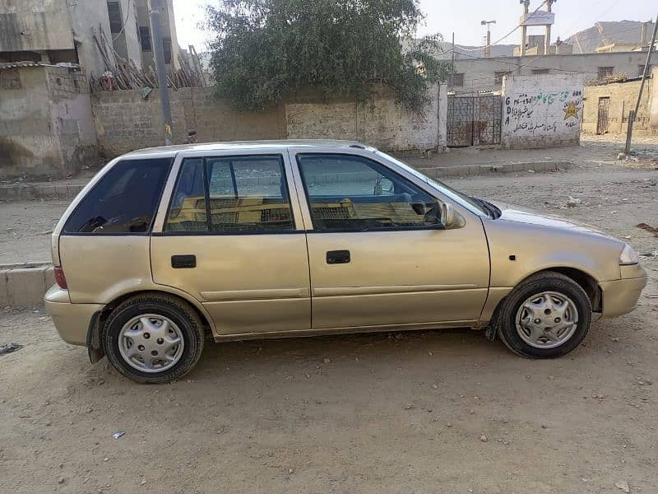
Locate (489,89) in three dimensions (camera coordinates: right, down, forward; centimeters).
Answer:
(1125, -1102, 3422)

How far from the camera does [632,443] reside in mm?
2674

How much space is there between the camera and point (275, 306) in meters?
3.35

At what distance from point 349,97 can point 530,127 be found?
7788 mm

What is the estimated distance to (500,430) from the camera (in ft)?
9.32

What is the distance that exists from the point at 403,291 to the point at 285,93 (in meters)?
13.7

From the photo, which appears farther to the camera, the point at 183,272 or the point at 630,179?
the point at 630,179

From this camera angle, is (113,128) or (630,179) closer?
(630,179)

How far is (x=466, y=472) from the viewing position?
2521mm

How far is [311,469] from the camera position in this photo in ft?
8.50

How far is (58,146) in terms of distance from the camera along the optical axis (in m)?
14.7

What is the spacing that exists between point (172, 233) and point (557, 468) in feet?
8.69

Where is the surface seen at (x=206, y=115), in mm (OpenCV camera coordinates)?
(-4156, -4463, 16641)

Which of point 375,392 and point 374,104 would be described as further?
point 374,104

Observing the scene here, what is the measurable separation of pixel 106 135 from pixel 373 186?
1575cm

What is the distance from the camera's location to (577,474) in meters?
2.47

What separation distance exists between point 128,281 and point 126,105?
15.2 m

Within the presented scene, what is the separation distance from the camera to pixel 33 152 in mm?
14742

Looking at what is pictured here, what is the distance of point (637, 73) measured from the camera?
34.3 meters

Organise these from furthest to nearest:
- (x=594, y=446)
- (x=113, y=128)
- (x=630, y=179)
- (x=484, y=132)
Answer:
(x=484, y=132), (x=113, y=128), (x=630, y=179), (x=594, y=446)

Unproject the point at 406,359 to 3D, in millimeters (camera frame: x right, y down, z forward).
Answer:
(587, 847, 3691)

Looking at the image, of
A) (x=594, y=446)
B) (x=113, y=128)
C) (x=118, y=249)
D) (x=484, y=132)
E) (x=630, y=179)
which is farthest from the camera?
(x=484, y=132)

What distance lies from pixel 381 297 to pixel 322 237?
0.58m
